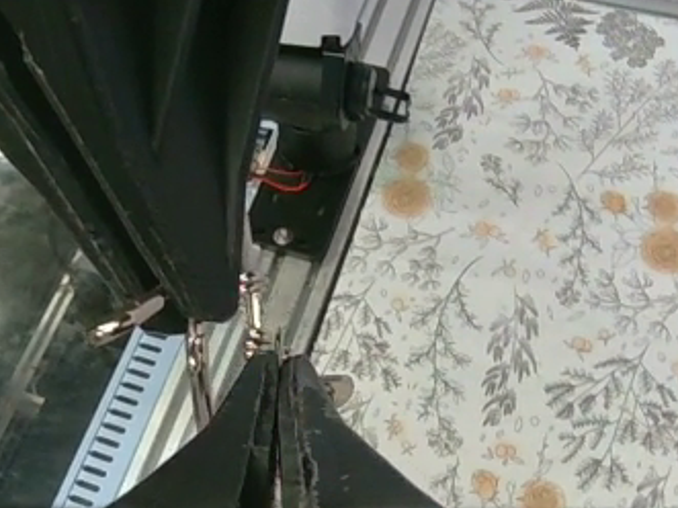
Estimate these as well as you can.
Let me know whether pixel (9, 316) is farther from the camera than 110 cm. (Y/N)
N.

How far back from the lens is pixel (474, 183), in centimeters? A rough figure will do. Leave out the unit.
66

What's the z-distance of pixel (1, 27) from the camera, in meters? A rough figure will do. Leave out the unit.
0.14

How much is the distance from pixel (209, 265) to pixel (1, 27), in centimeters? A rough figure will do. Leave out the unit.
6

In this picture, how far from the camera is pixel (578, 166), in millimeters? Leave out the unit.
666

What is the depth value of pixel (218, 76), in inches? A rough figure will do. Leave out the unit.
7

